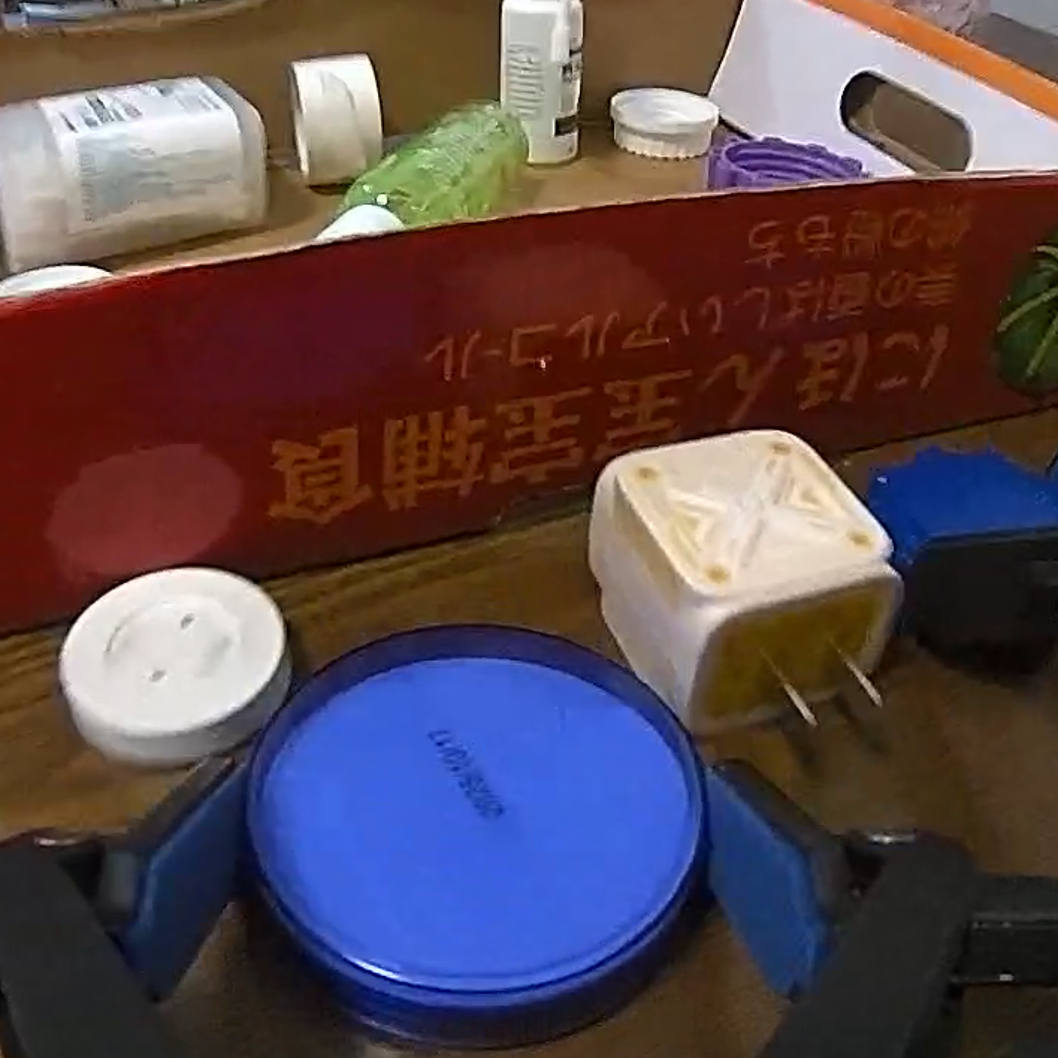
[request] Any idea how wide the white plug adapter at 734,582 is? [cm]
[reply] about 5.1 cm
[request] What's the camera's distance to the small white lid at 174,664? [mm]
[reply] about 183 mm
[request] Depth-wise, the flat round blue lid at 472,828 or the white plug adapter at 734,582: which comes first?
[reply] the flat round blue lid
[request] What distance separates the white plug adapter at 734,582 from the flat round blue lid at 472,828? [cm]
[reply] about 5.6 cm
